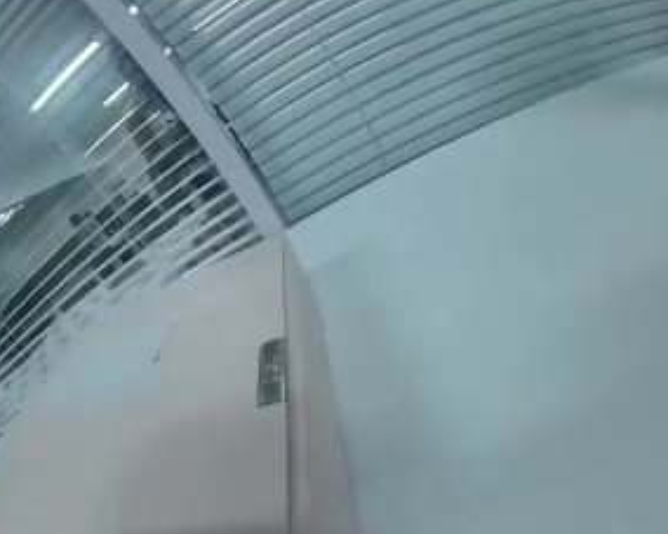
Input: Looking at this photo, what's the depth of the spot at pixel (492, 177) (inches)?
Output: 14.0 in
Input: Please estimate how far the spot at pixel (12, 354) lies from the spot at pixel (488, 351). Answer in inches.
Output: 29.6 in
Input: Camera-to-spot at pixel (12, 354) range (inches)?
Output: 19.0 in
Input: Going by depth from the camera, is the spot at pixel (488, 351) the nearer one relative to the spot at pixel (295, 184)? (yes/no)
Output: yes
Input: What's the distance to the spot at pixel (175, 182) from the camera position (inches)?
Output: 18.2 in
